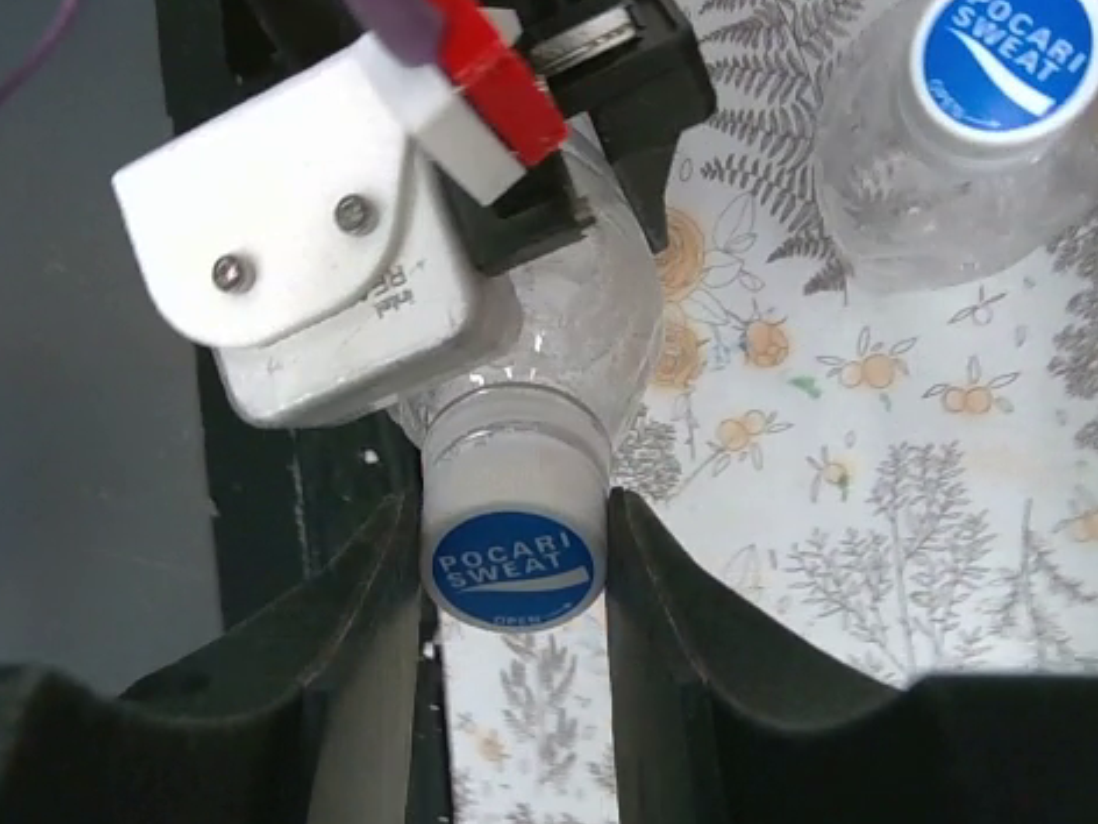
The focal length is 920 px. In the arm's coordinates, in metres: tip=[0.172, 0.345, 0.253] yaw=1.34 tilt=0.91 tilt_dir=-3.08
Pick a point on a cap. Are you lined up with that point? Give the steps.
Cap: pixel (1008, 57)
Where the gripper would land if it went straight down: (732, 429)
Gap right in the picture ≈ 0.074 m
Gap up in the picture ≈ 0.072 m
Picture right, in the arm's axes = (cos(yaw), sin(yaw)) = (cos(1.34), sin(1.34)) = (0.229, 0.973)
Picture up, in the arm's axes = (-sin(yaw), cos(yaw)) = (-0.973, 0.229)
Move = gap right × picture right + gap up × picture up = 0.074 × (0.229, 0.973) + 0.072 × (-0.973, 0.229) = (-0.053, 0.088) m
New position = tip + move = (0.172, 0.345) + (-0.053, 0.088) = (0.119, 0.433) m
Length of the move = √((-0.053)² + 0.088²) = 0.103 m
Lined up (within 0.02 m)? 0.103 ≥ 0.02, so no
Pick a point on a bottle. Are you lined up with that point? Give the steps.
Bottle: pixel (957, 157)
Where the gripper would land if it went straight down: (732, 429)
Gap right in the picture ≈ 0.067 m
Gap up in the picture ≈ 0.059 m
Picture right, in the arm's axes = (cos(yaw), sin(yaw)) = (cos(1.34), sin(1.34)) = (0.229, 0.973)
Picture up, in the arm's axes = (-sin(yaw), cos(yaw)) = (-0.973, 0.229)
Move = gap right × picture right + gap up × picture up = 0.067 × (0.229, 0.973) + 0.059 × (-0.973, 0.229) = (-0.042, 0.079) m
New position = tip + move = (0.172, 0.345) + (-0.042, 0.079) = (0.130, 0.424) m
Length of the move = √((-0.042)² + 0.079²) = 0.089 m
Lined up (within 0.02 m)? 0.089 ≥ 0.02, so no
